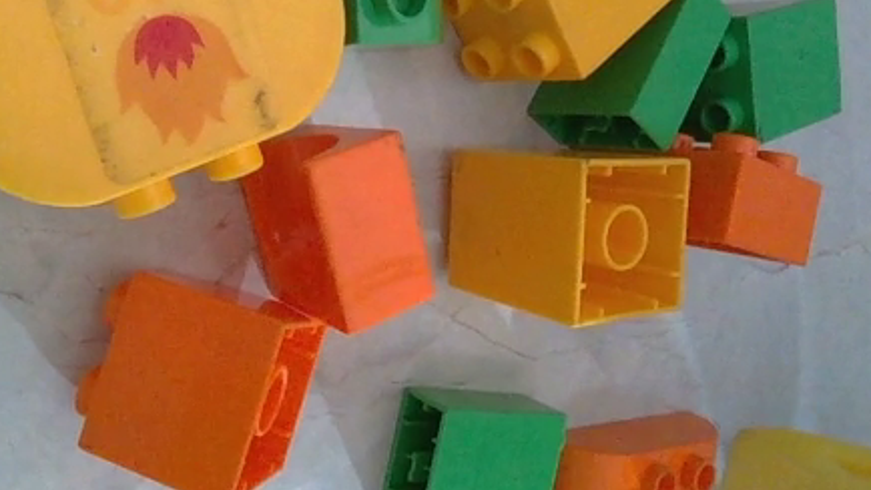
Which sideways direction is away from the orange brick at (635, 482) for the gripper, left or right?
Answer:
Left.
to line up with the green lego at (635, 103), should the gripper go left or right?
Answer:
Right.
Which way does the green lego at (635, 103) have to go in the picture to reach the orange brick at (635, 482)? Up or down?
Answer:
Down.
